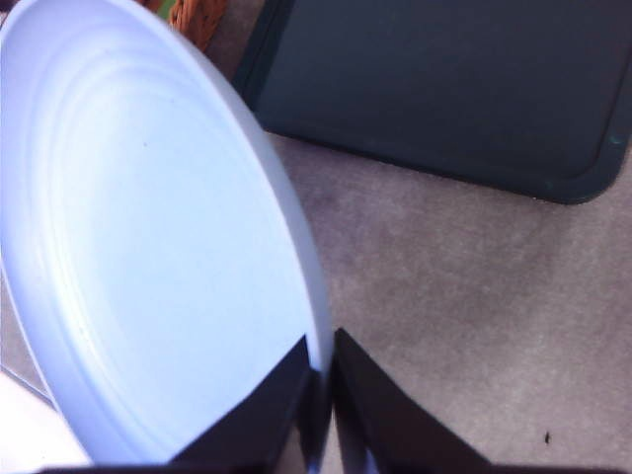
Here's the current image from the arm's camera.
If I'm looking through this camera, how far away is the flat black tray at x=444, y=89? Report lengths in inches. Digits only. 11.3
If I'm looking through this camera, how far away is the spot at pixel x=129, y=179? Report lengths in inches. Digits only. 6.5
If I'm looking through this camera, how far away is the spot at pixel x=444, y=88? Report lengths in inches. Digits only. 11.3
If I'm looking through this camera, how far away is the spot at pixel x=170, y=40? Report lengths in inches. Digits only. 3.9
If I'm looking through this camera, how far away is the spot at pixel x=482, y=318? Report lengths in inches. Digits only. 9.9
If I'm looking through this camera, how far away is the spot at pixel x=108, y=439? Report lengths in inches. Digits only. 7.7
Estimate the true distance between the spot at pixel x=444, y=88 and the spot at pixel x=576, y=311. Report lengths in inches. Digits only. 6.1
